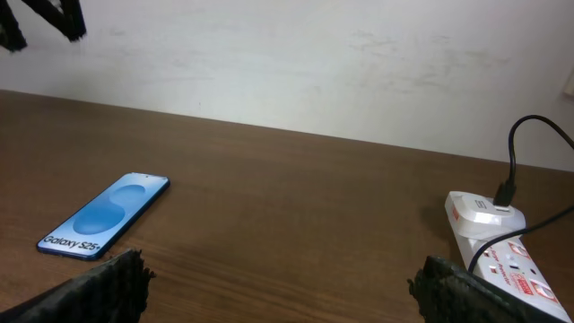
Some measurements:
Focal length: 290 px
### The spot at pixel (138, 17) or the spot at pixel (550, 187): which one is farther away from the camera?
The spot at pixel (138, 17)

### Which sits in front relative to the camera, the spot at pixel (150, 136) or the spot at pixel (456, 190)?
The spot at pixel (456, 190)

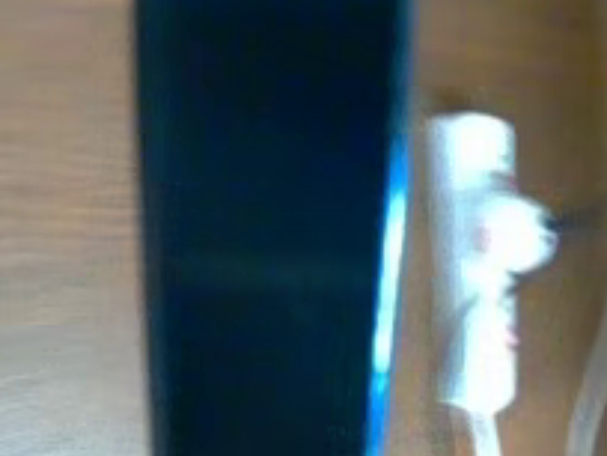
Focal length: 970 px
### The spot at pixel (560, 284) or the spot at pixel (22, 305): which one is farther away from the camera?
The spot at pixel (560, 284)

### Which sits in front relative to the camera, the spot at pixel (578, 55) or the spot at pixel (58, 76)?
The spot at pixel (58, 76)

